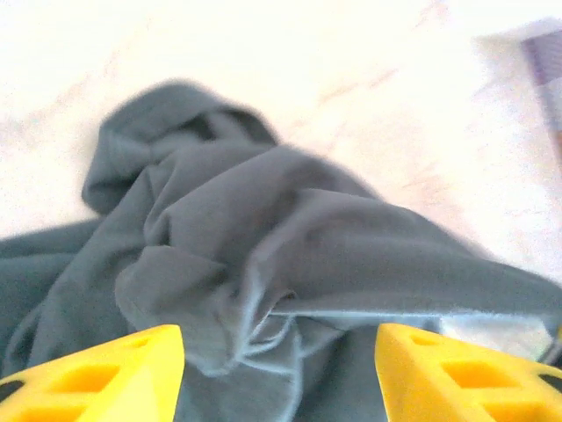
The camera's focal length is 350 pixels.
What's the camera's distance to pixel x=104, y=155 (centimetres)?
19 cm, roughly.
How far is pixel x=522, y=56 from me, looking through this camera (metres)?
The depth is 0.53 m.
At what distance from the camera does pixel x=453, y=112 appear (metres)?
Pixel x=453, y=112 sits about 0.41 m away.
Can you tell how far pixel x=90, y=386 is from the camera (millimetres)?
Approximately 72 mm.
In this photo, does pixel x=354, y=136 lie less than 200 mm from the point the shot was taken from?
No
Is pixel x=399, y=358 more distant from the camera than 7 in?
No
